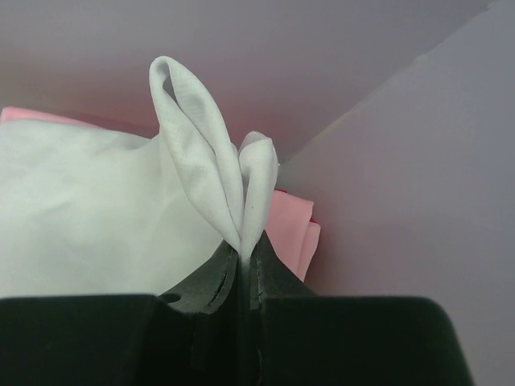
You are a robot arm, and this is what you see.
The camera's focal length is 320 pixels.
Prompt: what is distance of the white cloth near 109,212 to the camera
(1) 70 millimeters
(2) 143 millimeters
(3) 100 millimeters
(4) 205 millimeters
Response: 4

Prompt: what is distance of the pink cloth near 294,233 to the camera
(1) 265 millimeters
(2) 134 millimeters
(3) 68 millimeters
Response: 1

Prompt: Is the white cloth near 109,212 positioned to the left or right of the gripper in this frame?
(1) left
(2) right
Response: 1

